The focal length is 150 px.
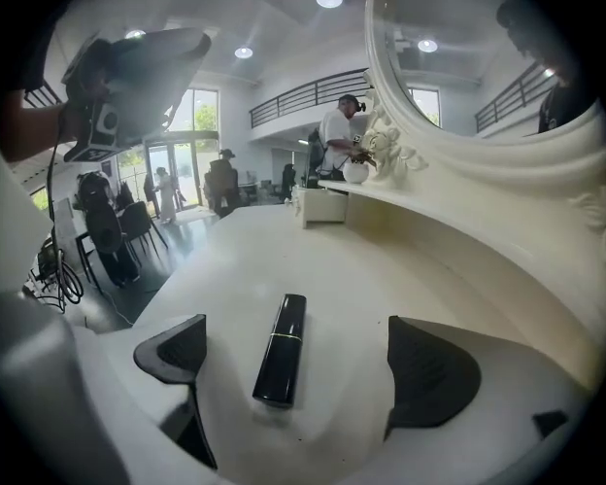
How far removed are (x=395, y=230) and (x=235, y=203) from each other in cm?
220.2

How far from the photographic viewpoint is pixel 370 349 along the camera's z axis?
0.087 m

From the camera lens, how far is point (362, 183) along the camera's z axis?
12.89 inches

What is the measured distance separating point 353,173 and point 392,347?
1.056 ft

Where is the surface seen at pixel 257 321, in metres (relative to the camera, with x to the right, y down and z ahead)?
(-0.037, 0.066, 0.111)

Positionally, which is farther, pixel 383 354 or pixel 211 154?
pixel 211 154

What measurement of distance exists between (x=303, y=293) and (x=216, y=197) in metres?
2.305

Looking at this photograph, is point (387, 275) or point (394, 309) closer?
point (394, 309)

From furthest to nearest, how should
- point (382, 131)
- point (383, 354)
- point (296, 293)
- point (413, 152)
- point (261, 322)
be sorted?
point (382, 131) → point (413, 152) → point (296, 293) → point (261, 322) → point (383, 354)

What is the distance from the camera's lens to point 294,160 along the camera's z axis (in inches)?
215.86

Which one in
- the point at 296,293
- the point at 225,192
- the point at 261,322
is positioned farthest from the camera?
the point at 225,192

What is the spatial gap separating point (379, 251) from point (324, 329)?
16.1 centimetres

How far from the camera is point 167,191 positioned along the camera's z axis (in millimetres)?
3237

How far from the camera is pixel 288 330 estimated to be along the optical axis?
0.098m

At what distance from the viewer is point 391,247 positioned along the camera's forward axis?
0.748ft

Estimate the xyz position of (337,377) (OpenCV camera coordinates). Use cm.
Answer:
(2.2, 8.4, 7.1)

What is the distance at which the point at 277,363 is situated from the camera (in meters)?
0.077

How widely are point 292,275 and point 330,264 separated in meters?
0.052

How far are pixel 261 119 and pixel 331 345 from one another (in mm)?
6212

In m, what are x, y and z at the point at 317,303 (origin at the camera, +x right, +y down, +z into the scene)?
(0.013, 0.057, 0.130)

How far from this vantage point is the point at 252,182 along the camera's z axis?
2.749 m

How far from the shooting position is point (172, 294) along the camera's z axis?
12.7cm

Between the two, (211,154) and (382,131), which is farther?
(211,154)
